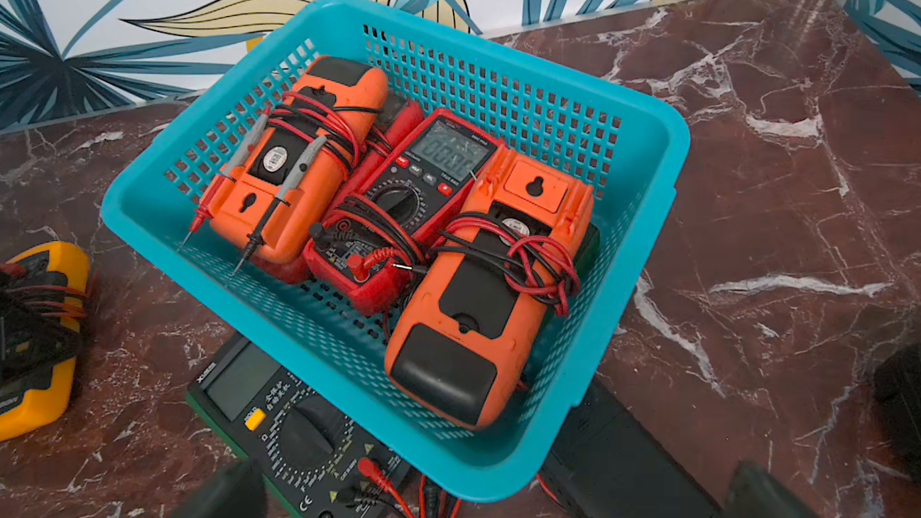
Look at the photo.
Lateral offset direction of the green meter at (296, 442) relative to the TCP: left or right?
left
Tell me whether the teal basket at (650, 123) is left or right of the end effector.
right
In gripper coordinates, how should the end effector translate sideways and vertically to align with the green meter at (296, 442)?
left: 12.9 cm, then down: 18.3 cm
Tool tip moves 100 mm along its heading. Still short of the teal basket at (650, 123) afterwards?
yes
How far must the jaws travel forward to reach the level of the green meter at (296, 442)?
approximately 15.8 cm
